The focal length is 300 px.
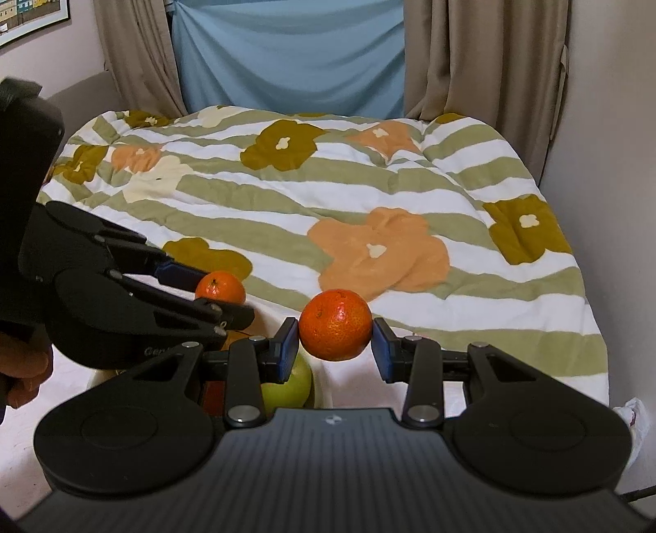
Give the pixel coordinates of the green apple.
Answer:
(288, 384)

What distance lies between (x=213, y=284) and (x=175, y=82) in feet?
5.045

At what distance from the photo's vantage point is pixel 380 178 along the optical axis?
2.289 feet

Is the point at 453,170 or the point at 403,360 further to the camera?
the point at 453,170

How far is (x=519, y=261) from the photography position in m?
0.532

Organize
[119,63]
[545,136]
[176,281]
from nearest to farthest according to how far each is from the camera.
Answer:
[176,281] < [545,136] < [119,63]

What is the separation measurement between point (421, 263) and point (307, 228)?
0.239 metres

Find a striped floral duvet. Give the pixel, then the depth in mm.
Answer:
[328,197], 689 mm

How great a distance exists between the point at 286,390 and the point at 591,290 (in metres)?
0.918

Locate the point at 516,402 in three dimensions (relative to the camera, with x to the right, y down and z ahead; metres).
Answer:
(0.042, 0.034, 0.054)

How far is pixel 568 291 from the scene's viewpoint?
41.4 cm

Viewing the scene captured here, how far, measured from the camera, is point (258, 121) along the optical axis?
96.7 cm

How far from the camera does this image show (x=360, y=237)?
0.607 metres

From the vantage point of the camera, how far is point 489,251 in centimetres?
54.9

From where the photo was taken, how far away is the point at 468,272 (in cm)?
52.3

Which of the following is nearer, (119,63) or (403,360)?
(403,360)

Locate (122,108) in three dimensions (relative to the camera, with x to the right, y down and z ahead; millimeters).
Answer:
(-1173, -804, 1278)

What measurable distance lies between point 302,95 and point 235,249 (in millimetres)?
997

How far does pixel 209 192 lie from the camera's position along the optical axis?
2.429 feet
